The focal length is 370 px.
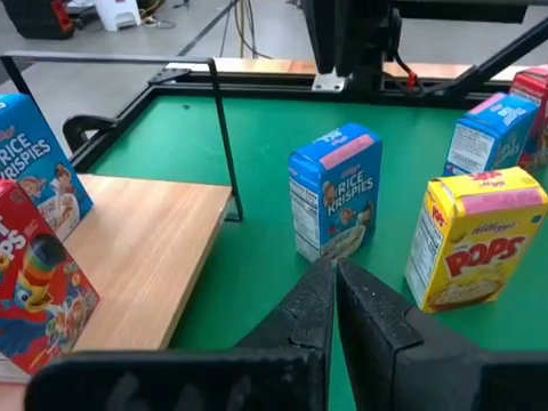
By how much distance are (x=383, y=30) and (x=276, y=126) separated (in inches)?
7.91

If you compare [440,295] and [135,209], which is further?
[135,209]

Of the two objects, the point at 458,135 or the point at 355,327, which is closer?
the point at 355,327

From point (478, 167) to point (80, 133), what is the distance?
0.530 meters

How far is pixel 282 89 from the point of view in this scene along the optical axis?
61.6 cm

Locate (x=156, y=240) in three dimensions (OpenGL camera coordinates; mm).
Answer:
(-106, -32, -347)

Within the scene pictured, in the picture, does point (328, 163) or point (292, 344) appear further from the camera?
point (328, 163)

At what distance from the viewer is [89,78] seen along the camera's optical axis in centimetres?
283.4

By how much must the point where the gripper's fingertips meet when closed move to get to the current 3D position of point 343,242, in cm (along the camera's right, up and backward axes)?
(4.8, -1.5, -23.7)

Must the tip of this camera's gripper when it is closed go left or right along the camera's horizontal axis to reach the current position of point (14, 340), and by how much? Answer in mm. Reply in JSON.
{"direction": "left", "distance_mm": 171}

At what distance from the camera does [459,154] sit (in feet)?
1.091

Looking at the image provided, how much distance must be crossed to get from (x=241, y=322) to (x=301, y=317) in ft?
0.889

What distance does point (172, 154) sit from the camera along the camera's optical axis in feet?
1.722

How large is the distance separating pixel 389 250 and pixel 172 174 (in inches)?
11.49

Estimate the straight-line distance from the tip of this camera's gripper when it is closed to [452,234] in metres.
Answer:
0.170

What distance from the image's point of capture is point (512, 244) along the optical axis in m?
0.258

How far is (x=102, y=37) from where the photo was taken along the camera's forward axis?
3451 mm

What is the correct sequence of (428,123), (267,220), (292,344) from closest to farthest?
(292,344) → (267,220) → (428,123)

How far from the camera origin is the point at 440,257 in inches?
10.17

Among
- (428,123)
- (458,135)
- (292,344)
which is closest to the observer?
(292,344)

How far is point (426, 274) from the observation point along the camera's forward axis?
0.934 feet

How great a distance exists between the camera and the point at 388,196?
42.6cm

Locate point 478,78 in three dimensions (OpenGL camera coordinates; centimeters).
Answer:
(30.5, 18.9, -52.7)

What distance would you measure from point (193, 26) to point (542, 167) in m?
3.628

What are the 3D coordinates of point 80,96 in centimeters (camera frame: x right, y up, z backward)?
(-132.1, 74.7, -262.5)

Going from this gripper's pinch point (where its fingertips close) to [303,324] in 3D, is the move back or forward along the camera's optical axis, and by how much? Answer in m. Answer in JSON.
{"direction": "back", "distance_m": 0.043}

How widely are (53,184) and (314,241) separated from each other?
0.237 meters
